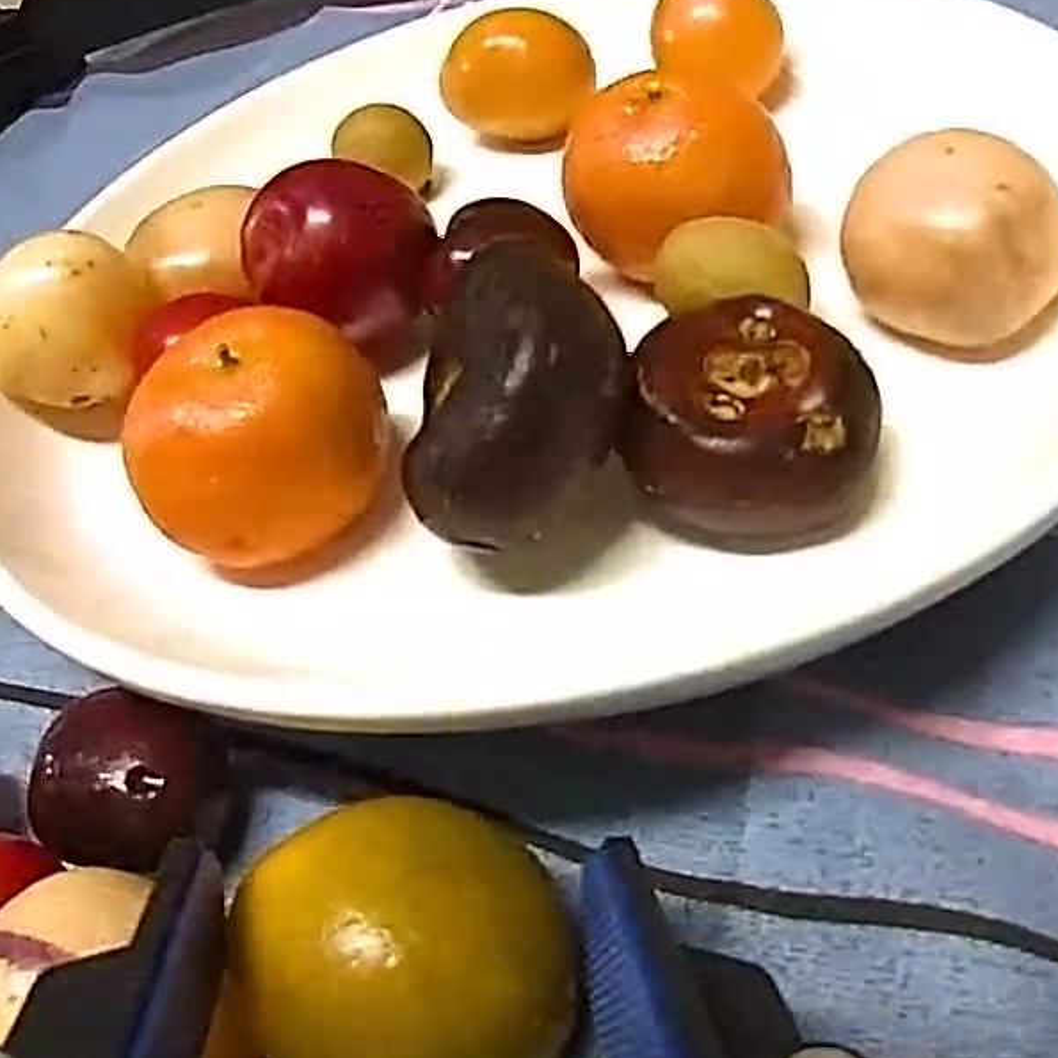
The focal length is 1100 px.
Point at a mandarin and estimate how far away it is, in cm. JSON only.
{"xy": [260, 431], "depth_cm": 16.8}
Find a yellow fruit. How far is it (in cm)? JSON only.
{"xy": [408, 961], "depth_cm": 10.7}
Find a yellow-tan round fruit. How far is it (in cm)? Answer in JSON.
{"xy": [82, 913], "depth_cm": 12.1}
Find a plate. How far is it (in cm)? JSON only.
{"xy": [418, 632], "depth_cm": 17.1}
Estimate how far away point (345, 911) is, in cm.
11.1
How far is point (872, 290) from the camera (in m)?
0.174
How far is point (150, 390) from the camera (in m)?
0.179
